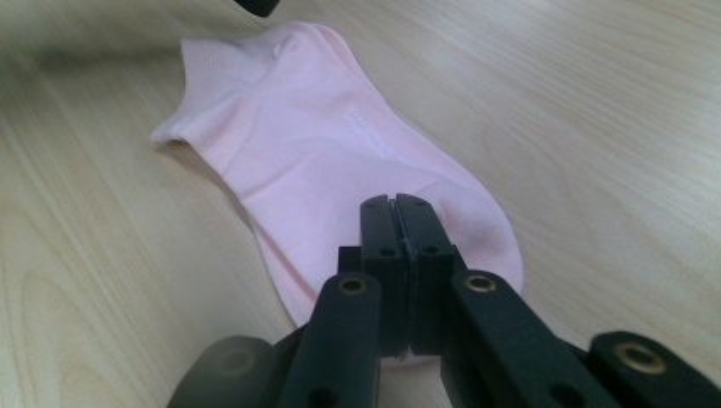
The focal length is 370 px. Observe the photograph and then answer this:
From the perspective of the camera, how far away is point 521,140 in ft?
0.547

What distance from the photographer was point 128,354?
0.121m

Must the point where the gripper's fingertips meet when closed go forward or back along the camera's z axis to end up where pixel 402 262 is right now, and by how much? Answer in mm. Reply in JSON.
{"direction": "back", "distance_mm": 34}

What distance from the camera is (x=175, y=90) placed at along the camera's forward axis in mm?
192

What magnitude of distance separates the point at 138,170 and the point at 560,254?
0.581 feet

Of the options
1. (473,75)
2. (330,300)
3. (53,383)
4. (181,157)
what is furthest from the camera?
(473,75)

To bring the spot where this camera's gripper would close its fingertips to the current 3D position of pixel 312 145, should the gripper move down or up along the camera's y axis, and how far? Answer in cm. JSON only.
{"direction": "up", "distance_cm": 3.3}

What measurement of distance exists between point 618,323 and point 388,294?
93 mm

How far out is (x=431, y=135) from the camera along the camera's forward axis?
0.556ft

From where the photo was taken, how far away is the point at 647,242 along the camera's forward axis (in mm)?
138

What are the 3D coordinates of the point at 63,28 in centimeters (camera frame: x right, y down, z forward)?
(-18.4, -10.9, 22.8)

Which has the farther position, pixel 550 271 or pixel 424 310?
pixel 550 271

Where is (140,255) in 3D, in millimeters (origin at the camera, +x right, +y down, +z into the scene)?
(-84, 20, 140)

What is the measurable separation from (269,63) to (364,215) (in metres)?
0.135

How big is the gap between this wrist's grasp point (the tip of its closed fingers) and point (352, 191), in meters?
0.036

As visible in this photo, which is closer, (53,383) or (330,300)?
(330,300)

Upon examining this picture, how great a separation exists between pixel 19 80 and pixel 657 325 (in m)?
0.314

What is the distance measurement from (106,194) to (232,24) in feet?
0.423

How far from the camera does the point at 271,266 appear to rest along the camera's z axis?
0.126 metres

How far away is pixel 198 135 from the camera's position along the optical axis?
165 millimetres

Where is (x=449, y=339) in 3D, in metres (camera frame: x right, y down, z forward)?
(0.018, 0.027, 0.075)

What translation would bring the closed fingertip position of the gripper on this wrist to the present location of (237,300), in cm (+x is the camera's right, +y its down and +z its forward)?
(-5.2, 2.7, 1.7)

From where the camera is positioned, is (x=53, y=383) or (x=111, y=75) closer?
(x=53, y=383)

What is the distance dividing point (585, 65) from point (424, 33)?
0.289 ft

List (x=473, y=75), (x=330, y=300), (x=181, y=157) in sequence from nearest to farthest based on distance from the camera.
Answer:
(x=330, y=300) < (x=181, y=157) < (x=473, y=75)

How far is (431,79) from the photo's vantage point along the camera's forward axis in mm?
191

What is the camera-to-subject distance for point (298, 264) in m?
0.119
